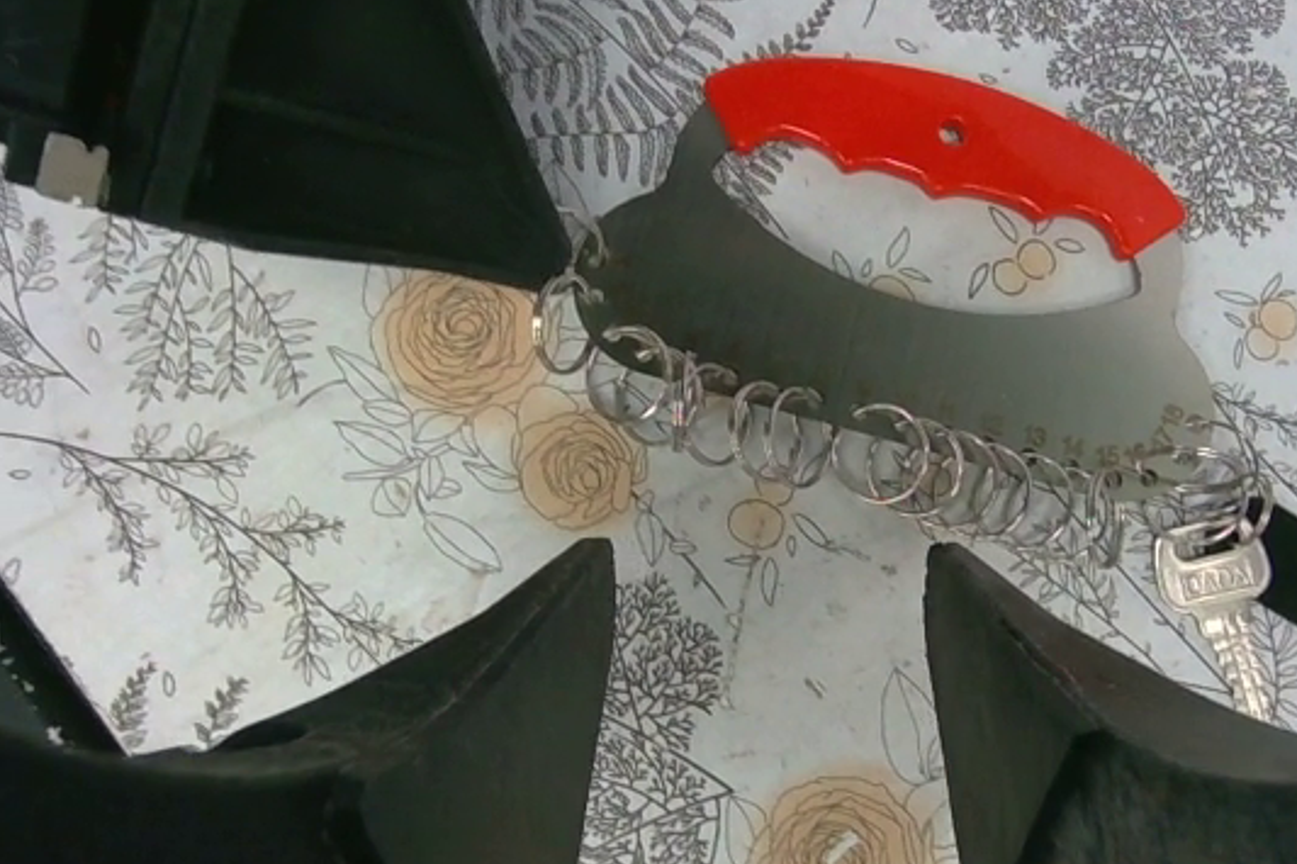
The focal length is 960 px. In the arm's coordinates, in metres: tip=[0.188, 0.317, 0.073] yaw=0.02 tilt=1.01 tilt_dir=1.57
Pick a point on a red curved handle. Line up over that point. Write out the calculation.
Red curved handle: at (955, 135)
Going straight down, the gripper lands at: (761, 571)
Offset right in the image ~ 0.046 m
Offset up in the image ~ 0.104 m
Image right, in the arm's axes = (cos(yaw), sin(yaw)) = (cos(0.02), sin(0.02)) = (1.000, 0.020)
Image up, in the arm's axes = (-sin(yaw), cos(yaw)) = (-0.020, 1.000)
Move = offset right * image right + offset up * image up = 0.046 * (1.000, 0.020) + 0.104 * (-0.020, 1.000) = (0.044, 0.105) m
New position = tip + move = (0.188, 0.317) + (0.044, 0.105) = (0.232, 0.422) m
Length of the move = sqrt(0.044**2 + 0.105**2) = 0.114 m
Lined up already (within 0.02 m)? 0.114 >= 0.02, so no
